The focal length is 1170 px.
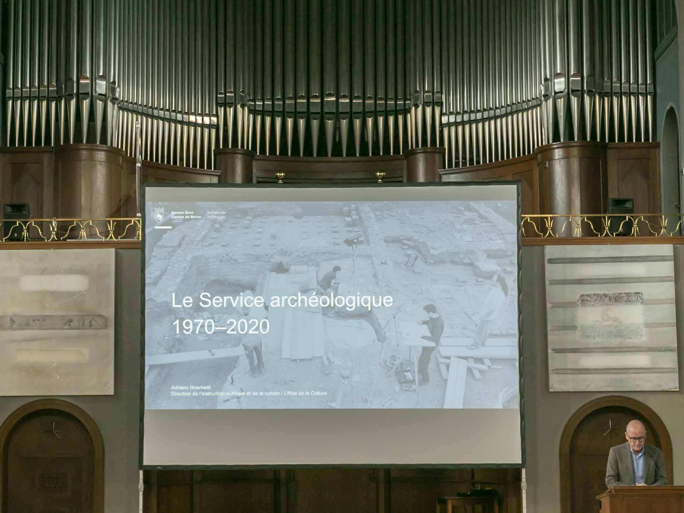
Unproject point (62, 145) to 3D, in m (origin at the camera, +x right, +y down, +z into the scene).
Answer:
(-3.38, -1.34, 14.08)

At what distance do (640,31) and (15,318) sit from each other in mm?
8055

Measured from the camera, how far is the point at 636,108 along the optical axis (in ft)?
46.1

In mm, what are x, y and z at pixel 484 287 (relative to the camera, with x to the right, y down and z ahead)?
(1423, 310, 11661)

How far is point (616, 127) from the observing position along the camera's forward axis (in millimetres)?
13939

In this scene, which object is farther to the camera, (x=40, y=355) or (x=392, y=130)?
(x=392, y=130)

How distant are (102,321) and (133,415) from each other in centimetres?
105

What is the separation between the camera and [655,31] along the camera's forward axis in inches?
574

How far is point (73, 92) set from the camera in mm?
14121

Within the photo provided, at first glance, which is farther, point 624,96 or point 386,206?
point 624,96

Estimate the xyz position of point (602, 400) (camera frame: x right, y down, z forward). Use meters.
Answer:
(2.75, 1.52, 12.31)

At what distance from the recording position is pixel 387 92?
15063mm

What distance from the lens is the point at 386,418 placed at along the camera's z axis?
38.0ft

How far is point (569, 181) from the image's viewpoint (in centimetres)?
1393

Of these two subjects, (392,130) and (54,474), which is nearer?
(54,474)

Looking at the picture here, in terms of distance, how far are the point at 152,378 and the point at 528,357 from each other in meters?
4.01

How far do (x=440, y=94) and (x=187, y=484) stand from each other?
5770mm

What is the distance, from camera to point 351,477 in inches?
542

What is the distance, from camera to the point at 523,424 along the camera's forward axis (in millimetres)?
11499

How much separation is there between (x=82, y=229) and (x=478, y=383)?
15.2 feet

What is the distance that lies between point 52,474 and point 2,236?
283 cm
